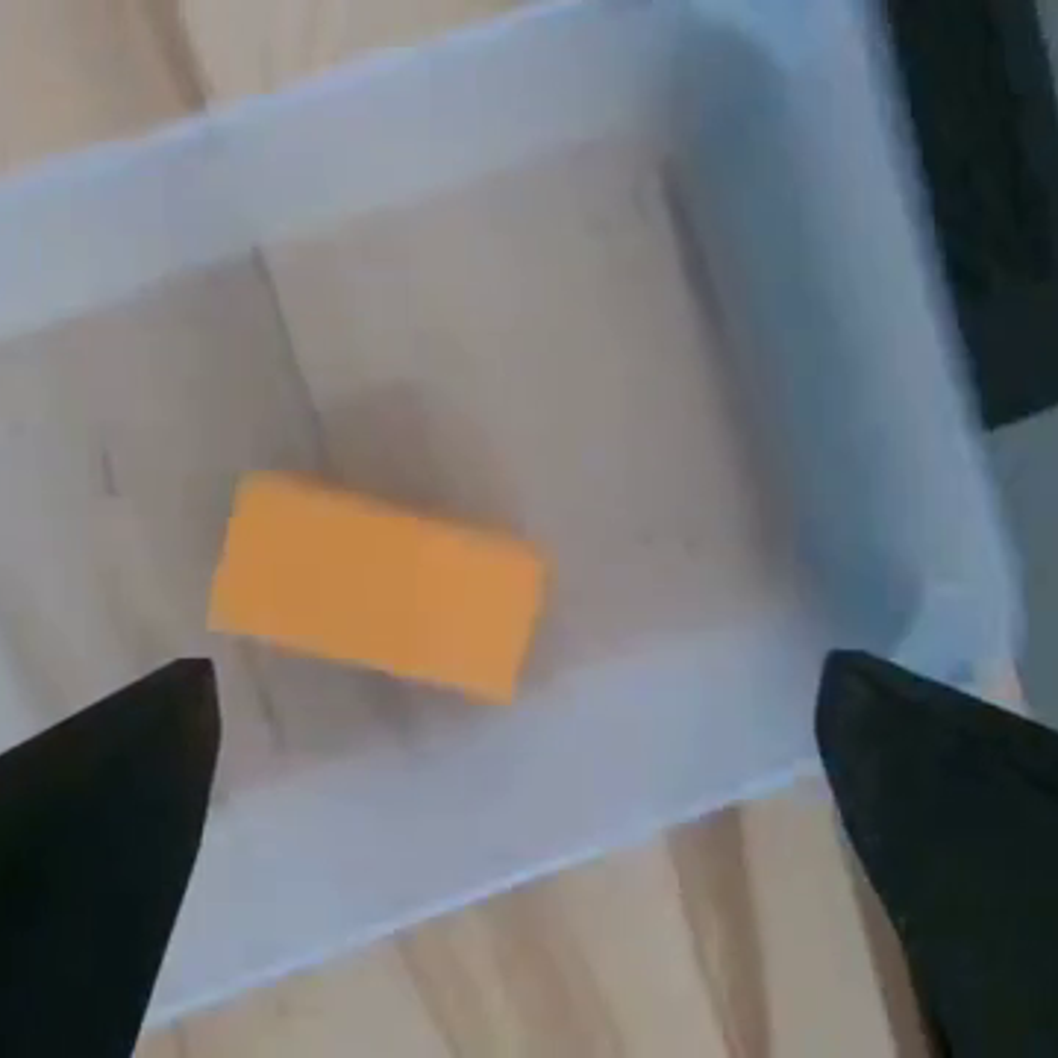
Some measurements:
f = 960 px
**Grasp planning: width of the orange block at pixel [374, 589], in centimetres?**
3.1

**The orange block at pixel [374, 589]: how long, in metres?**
0.061

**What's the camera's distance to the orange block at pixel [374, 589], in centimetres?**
18.1

